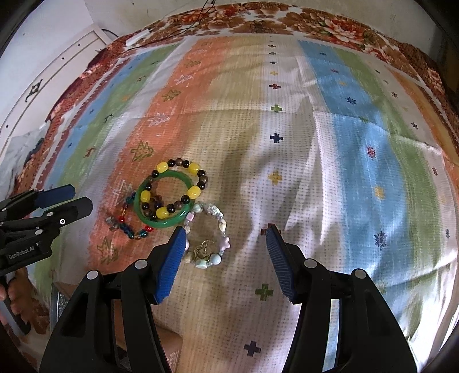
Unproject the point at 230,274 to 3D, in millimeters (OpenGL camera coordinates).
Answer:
(2, -81, -150)

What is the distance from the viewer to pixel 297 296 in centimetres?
6.0

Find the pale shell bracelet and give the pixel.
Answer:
(208, 235)

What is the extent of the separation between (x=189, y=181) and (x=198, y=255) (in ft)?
0.278

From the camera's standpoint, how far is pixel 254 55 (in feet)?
1.068

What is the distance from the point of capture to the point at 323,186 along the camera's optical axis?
17.3 cm

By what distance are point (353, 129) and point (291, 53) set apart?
279 millimetres

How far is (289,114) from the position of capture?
0.223m

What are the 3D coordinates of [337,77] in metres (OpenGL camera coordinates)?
(0.225, 0.229, -0.263)

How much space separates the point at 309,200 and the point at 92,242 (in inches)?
10.96

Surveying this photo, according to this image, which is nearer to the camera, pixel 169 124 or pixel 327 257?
pixel 327 257

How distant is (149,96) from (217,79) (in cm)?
14.6

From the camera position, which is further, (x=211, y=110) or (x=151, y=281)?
(x=211, y=110)

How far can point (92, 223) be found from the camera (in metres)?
0.193

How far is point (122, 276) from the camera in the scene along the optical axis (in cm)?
6.2

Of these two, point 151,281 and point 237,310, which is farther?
point 237,310

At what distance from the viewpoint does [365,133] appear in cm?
19.1

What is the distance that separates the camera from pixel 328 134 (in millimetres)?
199
